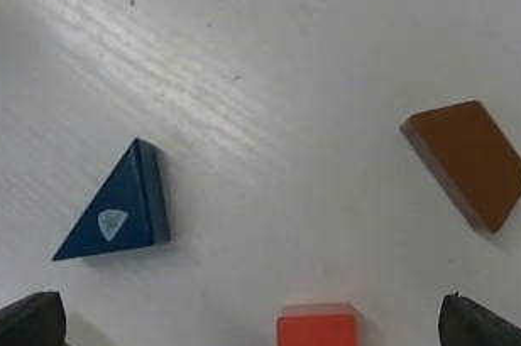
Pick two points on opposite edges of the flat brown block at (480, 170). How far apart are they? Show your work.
Actual span ≈ 4.5 cm
Edges: (435, 110), (510, 211)
Span in pixels = sqrt((510 - 435)^2 + (211 - 110)^2) = 126 px
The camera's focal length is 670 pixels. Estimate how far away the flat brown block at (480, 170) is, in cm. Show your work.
Distance from the camera = focal length * actual span / span in pixels = 670 * 4.5 / 126 = 23.9 cm
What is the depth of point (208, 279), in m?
0.276
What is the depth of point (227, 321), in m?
0.276
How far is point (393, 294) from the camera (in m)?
0.271
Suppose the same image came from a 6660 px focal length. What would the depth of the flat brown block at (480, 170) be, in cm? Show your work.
Distance from the camera = focal length * actual span / span in pixels = 6660 * 4.5 / 126 = 237.9 cm
